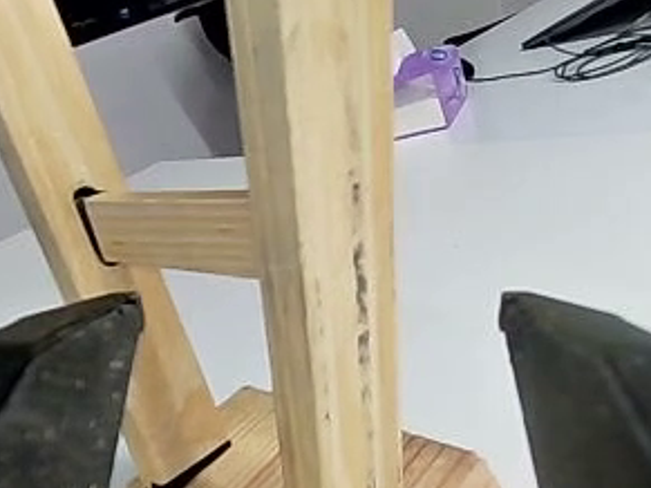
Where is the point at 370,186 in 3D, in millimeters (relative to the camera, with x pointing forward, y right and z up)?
(165, 11, 14)

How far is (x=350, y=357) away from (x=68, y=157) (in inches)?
5.71

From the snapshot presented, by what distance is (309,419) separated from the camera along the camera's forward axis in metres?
0.176

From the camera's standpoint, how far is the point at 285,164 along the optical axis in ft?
0.491

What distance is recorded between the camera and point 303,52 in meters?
0.142

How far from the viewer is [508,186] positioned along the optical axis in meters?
0.499

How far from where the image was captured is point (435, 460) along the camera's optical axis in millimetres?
232

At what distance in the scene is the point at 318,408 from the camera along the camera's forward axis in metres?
0.173

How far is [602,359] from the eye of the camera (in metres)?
0.073

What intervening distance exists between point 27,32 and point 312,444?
0.180m

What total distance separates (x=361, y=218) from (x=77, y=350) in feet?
0.305

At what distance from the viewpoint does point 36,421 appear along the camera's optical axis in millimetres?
72

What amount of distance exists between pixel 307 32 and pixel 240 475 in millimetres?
183

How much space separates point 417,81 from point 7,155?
501 millimetres

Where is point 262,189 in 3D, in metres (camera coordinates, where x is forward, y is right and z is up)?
(0.158, -0.014, 0.013)

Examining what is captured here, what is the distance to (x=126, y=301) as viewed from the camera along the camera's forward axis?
0.100 m

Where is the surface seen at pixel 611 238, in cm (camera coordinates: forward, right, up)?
(37.7, 16.0, 0.3)
